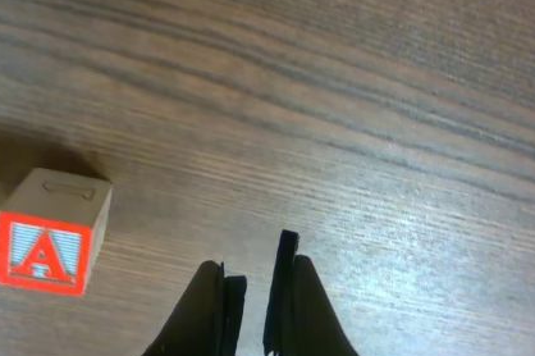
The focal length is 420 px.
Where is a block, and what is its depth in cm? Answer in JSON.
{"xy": [51, 217], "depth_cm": 13.3}
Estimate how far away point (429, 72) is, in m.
0.150
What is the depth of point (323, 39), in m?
0.144
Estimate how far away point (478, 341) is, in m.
0.204
